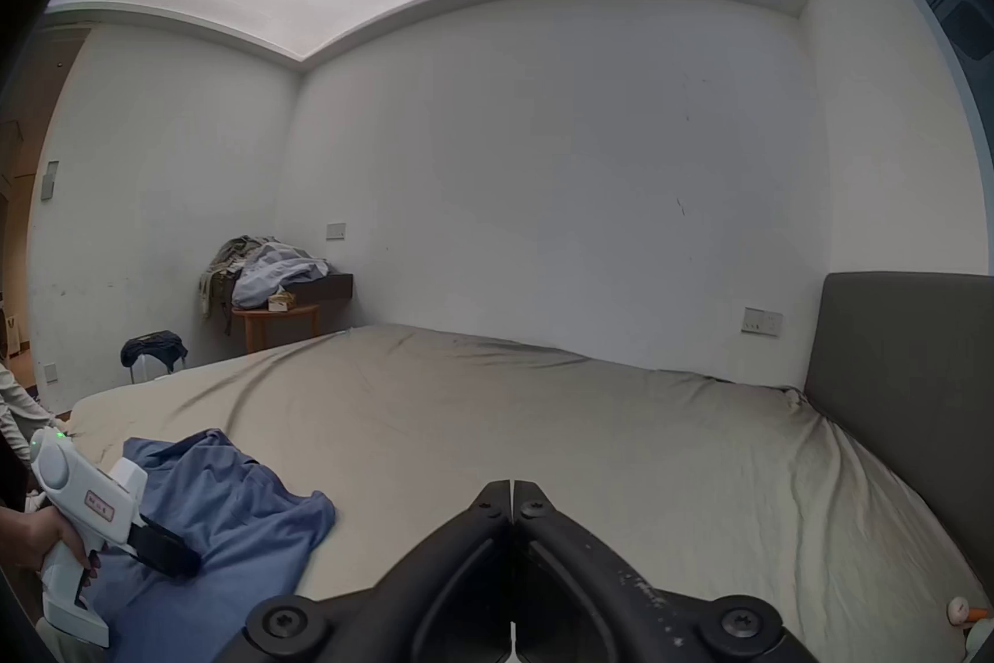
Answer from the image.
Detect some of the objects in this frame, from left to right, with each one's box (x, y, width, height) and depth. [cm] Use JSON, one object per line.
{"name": "pile of clothes", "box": [199, 235, 134, 98], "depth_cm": 118.7}
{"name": "wooden stool", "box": [232, 303, 87, 50], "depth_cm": 111.9}
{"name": "tissue box", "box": [268, 289, 27, 23], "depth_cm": 114.8}
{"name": "white wall socket", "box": [741, 307, 42, 30], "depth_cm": 107.5}

